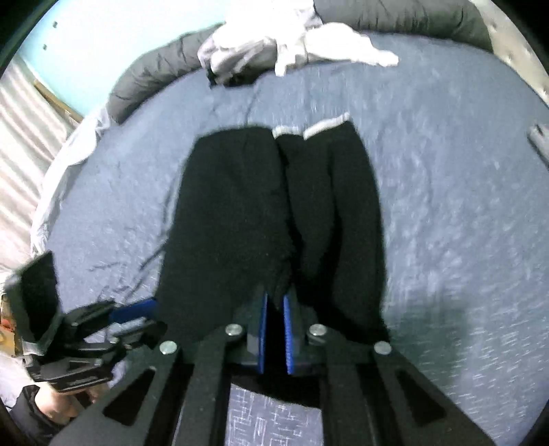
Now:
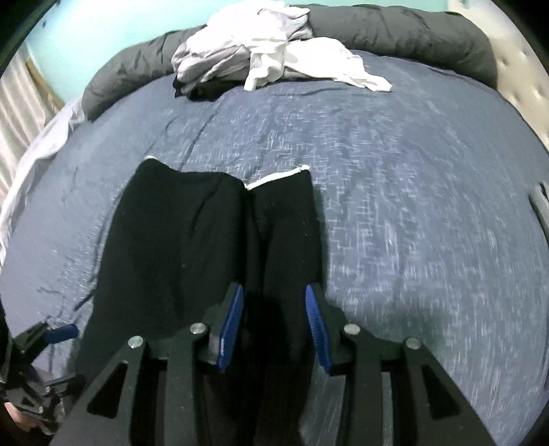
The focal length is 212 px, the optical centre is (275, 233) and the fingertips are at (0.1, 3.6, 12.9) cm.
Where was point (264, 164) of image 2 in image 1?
[314, 123]
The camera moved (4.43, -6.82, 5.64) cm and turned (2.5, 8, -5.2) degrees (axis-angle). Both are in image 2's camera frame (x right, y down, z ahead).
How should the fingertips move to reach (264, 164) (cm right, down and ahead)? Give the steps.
In image 1: (314, 123)
Lens distortion: too large to triangulate
Depth by eye: about 23.8 cm
Right of the camera: about -1.3 cm
Down from the camera: about -8.0 cm
From the fingertips = (right, down, depth) - fingertips = (-1.3, -8.0, 23.8) - (0.1, 3.6, 12.9) = (-1.4, -11.6, 10.9) cm
Between the fingers? no
